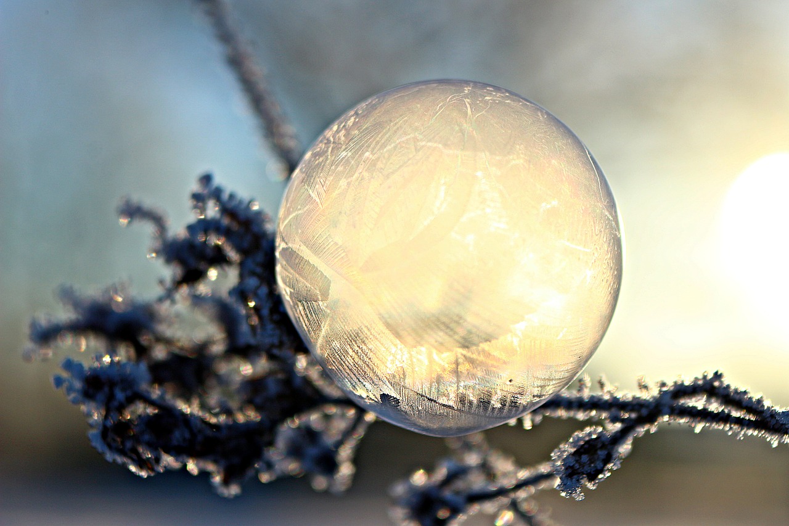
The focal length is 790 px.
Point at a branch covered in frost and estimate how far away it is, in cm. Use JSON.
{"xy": [205, 362], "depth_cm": 12.8}
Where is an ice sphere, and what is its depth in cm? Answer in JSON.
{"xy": [450, 254], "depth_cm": 8.1}
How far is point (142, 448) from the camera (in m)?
0.111
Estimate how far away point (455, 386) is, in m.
0.088
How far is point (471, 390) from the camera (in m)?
0.088
